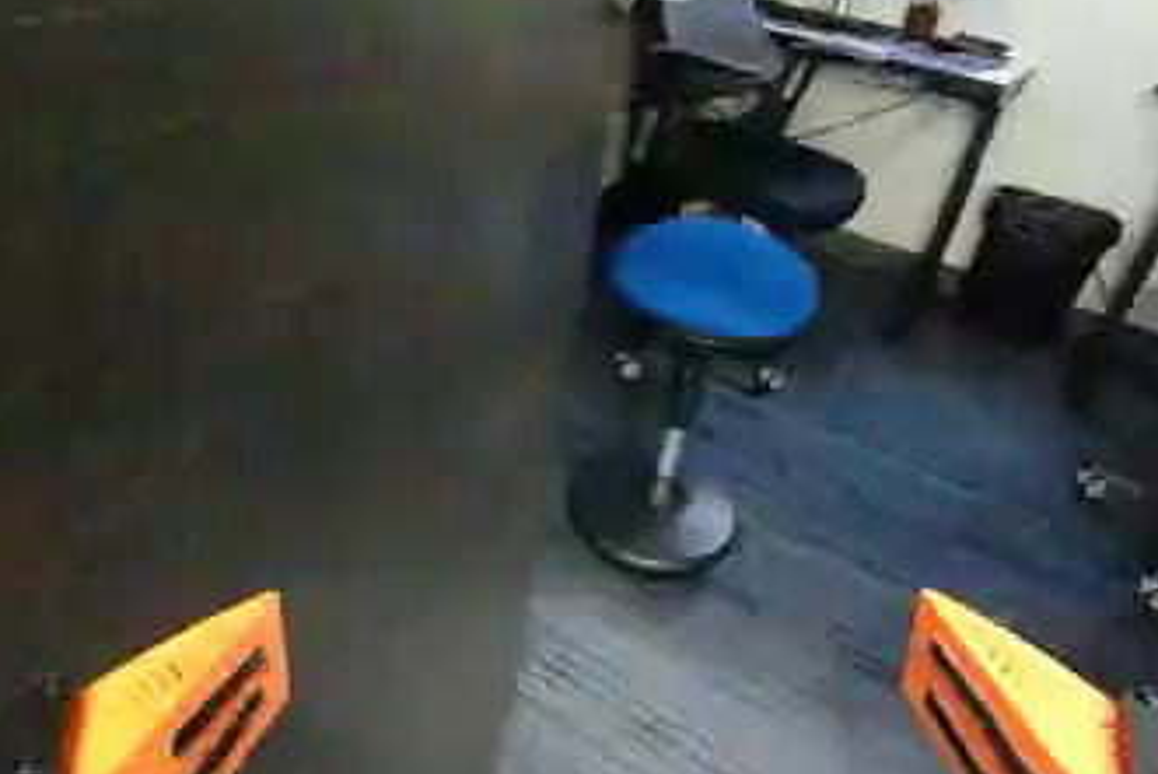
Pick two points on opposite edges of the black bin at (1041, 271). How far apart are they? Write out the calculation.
Real span ≈ 32.7 cm
Edge pixels: (978, 249), (1083, 286)
Apparent span = √((1083 - 978)² + (286 - 249)²) = 111 px
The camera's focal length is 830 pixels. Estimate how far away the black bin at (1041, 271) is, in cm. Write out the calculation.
Depth = focal length · real span / apparent span = 830 · 32.7 / 111 = 244.5 cm
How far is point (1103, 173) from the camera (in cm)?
252.9
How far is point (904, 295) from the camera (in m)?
2.774
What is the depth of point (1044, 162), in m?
2.606
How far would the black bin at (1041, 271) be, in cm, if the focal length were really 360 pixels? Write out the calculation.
Depth = focal length · real span / apparent span = 360 · 32.7 / 111 = 106.1 cm
